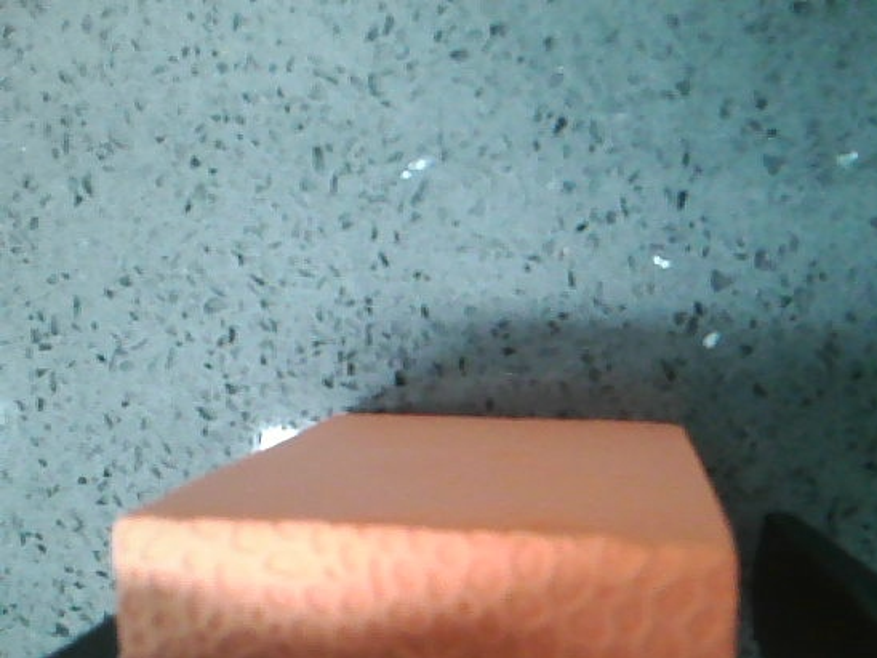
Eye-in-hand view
**fingertips to the orange block @ (389,591) under 3.5 cm? Yes or no?**
No.

